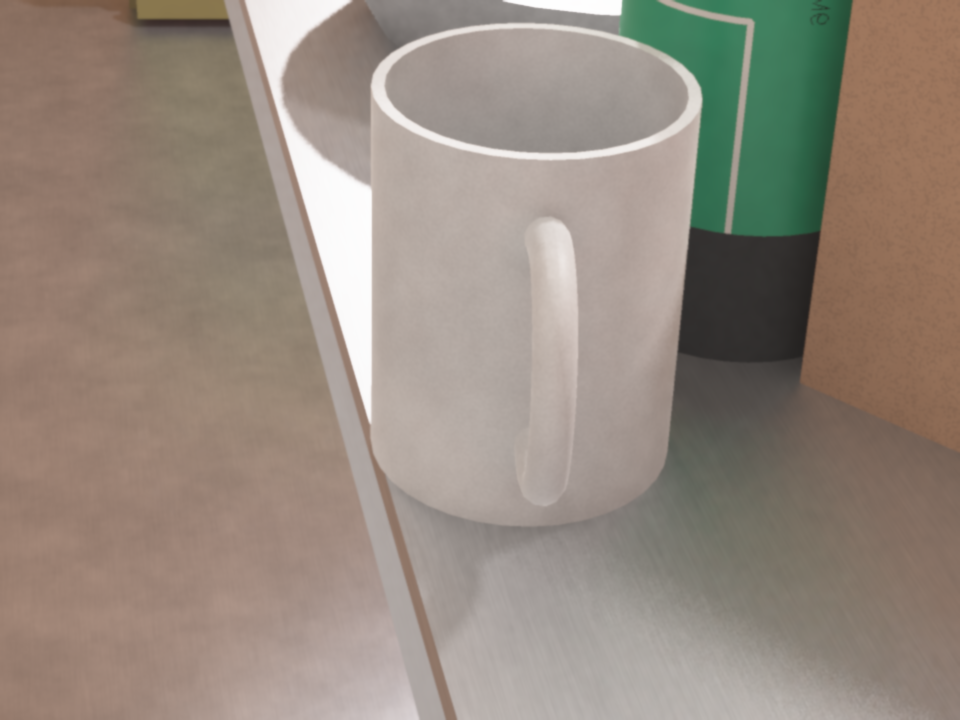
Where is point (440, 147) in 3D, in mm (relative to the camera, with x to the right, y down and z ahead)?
(-9, -47, 430)

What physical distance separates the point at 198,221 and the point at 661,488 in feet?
5.169

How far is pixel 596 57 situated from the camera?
1.598 feet

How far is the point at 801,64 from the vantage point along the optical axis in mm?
497

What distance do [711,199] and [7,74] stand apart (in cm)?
192.7

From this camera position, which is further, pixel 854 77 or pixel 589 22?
pixel 589 22

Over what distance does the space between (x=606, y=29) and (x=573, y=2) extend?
0.115 metres

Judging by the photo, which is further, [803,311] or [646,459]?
[803,311]

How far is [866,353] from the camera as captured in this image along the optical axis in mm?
517

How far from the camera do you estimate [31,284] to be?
1900 mm

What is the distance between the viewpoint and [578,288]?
0.443 metres

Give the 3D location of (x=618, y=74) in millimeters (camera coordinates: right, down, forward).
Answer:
(34, -71, 486)

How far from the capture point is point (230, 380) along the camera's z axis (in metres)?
1.765

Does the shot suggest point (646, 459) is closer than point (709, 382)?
Yes

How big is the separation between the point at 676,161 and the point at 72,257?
157.3 centimetres

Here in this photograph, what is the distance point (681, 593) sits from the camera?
1.497 ft

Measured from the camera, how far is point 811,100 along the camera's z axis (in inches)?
19.81
